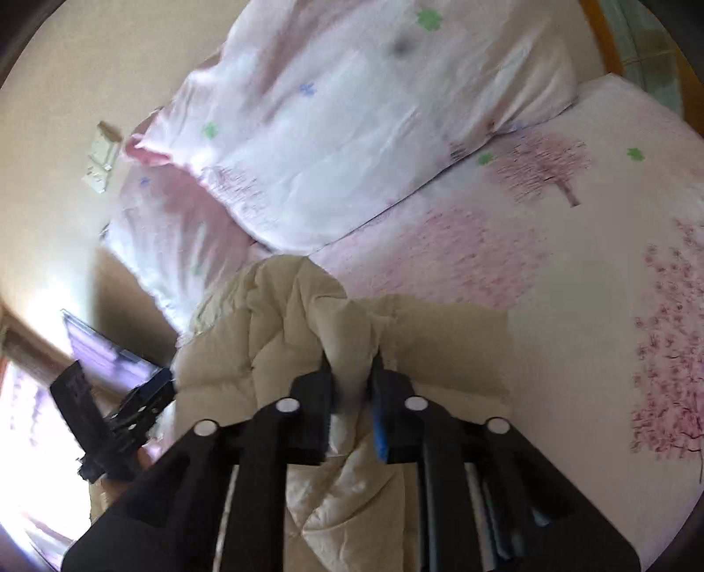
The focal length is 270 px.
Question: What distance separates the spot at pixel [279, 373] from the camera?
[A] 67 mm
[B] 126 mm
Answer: B

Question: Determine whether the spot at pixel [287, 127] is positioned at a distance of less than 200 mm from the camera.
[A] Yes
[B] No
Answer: B

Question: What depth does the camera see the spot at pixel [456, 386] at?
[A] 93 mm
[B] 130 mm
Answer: B

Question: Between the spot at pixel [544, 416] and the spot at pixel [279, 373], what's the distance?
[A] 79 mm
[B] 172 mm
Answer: B

